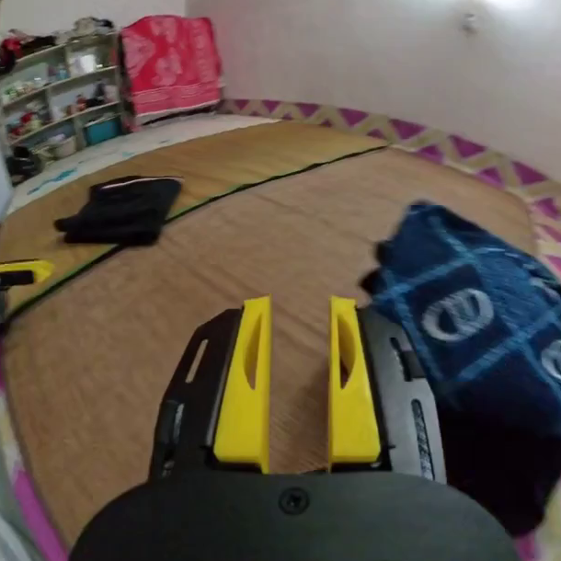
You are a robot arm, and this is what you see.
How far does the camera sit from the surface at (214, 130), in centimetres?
Close to 148.5 centimetres.
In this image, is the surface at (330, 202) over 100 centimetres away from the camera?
No.
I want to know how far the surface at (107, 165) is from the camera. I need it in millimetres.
Roughly 1073 millimetres from the viewpoint.
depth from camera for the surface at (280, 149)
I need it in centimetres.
Somewhere near 103.8 centimetres.
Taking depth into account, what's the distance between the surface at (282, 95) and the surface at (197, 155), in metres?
I get 1.281 metres.
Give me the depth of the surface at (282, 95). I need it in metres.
The camera is 1.786 metres from the surface at (282, 95).
